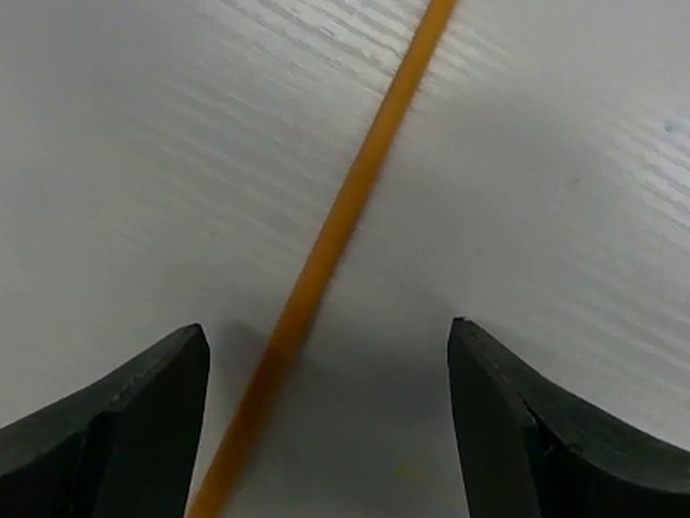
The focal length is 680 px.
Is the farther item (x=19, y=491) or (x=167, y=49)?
(x=167, y=49)

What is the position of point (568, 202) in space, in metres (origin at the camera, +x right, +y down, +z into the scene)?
(0.046, -0.012, 0.139)

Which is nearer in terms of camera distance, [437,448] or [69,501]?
[69,501]

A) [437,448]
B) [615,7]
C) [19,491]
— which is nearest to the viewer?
[19,491]

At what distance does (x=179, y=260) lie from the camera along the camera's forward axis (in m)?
0.153

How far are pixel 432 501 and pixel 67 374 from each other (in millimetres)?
91

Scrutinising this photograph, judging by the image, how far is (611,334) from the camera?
14.3cm

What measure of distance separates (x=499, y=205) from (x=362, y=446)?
62mm

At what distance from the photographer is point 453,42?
13.7 centimetres

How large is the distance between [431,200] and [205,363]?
0.059 metres

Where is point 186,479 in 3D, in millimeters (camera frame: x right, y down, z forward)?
(-30, 42, 129)

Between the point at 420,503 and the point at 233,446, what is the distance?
4.5 centimetres

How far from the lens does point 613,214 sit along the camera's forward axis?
0.138 metres

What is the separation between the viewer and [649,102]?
134 millimetres

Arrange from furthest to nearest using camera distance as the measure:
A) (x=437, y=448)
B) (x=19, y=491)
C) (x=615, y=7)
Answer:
(x=437, y=448) > (x=615, y=7) > (x=19, y=491)

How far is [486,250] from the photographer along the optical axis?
0.470ft

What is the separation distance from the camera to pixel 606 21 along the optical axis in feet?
0.434

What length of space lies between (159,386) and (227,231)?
0.158 feet

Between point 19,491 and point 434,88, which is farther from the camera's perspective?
point 434,88

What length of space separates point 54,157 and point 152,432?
77 millimetres

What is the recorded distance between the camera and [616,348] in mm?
143

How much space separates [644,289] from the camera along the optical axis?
0.460 ft

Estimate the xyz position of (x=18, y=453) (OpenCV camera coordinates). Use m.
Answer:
(-0.038, 0.023, 0.080)
